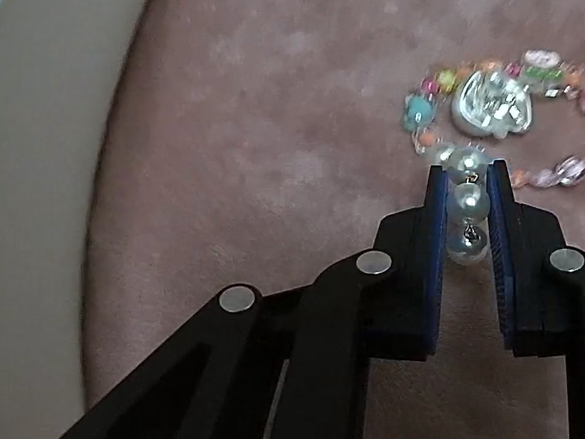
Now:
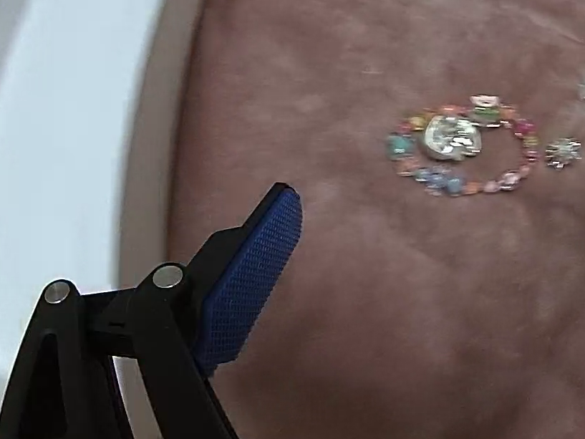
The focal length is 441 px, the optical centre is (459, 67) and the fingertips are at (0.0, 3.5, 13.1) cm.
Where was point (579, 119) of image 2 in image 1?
out of view
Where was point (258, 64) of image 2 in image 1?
out of view
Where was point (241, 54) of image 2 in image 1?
out of view
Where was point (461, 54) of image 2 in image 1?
out of view
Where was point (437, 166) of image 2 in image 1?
[470, 145]
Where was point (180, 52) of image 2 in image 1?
out of view
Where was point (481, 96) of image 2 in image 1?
[537, 52]
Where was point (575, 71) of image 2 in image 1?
out of view
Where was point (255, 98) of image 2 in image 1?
[228, 33]
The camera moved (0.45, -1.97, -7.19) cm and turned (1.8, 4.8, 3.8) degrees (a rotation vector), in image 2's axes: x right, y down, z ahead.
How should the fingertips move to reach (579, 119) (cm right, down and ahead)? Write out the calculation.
Same point in image 1: out of view, so can't triangulate
Depth by eye ~ 27.1 cm
Right of the camera ~ 7.6 cm
Down from the camera ~ 3.3 cm
Offset = (right, down, depth) - fingertips = (7.6, 3.3, 27.1) - (0.0, 3.5, 13.1) = (7.6, -0.2, 14.0) cm
Between the fingers? no
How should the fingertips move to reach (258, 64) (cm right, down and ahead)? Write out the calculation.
Same point in image 1: out of view, so can't triangulate
Depth by eye ~ 23.8 cm
Right of the camera ~ -11.8 cm
Down from the camera ~ -0.2 cm
Offset = (right, down, depth) - fingertips = (-11.8, -0.2, 23.8) - (0.0, 3.5, 13.1) = (-11.8, -3.7, 10.7) cm
Between the fingers? no
